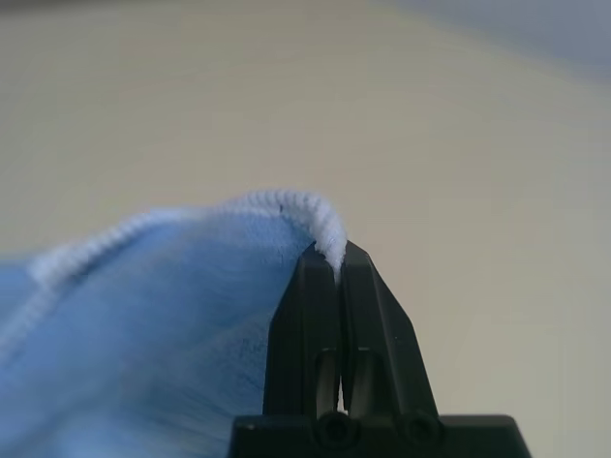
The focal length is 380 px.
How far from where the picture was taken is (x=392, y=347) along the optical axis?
0.083 meters

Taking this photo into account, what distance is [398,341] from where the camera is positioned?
0.280 ft

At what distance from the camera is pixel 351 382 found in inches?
3.42

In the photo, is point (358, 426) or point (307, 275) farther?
point (307, 275)

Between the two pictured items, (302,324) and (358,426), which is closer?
(358,426)

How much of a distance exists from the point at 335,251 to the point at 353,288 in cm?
1.6

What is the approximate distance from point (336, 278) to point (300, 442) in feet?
0.164

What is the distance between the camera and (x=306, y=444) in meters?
0.061

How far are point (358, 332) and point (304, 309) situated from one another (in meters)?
0.014

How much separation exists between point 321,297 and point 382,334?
1.7cm

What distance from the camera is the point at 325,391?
0.084 m

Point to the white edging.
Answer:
[286, 203]

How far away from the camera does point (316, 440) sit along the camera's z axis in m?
0.061

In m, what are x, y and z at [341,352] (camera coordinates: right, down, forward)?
(0.008, 0.028, 0.086)

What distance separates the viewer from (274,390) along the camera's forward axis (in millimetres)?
75

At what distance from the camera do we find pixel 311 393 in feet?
0.242

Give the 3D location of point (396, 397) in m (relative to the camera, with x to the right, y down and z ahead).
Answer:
(0.017, 0.032, 0.073)

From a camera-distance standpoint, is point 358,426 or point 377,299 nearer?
point 358,426
